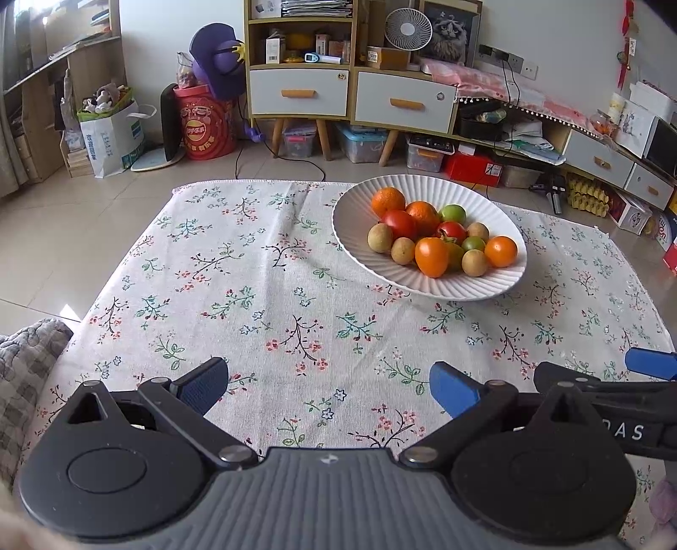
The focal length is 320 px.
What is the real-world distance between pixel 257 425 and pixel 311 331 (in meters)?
0.095

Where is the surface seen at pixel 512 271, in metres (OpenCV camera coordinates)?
(0.178, -0.018, 0.270)

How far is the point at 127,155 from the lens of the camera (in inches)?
46.82

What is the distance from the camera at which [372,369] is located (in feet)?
0.810

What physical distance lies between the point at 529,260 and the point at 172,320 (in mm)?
425

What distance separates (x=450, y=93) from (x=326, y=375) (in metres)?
1.120

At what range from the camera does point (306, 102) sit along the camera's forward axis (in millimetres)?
1009

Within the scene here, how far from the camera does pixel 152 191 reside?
1076 millimetres

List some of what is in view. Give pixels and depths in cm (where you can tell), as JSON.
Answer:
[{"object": "red drum", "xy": [205, 125], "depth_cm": 111.5}, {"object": "paper bag", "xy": [112, 142], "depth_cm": 107.3}, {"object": "white ribbed bowl", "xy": [457, 288], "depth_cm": 26.7}, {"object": "flowered tablecloth", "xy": [271, 296], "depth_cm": 29.4}, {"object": "grey quilted cushion", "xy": [26, 364]}]

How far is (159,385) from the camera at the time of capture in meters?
0.089

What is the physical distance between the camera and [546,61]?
35.19 inches

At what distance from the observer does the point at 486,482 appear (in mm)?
46

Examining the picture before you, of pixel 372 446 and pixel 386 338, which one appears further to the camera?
pixel 386 338

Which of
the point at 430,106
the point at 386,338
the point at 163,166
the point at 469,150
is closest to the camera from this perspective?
the point at 386,338

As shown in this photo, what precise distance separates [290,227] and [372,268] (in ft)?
0.447

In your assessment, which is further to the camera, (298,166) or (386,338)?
(298,166)

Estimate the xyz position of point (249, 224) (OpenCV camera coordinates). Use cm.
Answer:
(-9.7, -7.9, 37.1)

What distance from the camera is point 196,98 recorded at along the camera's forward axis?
101.9 cm
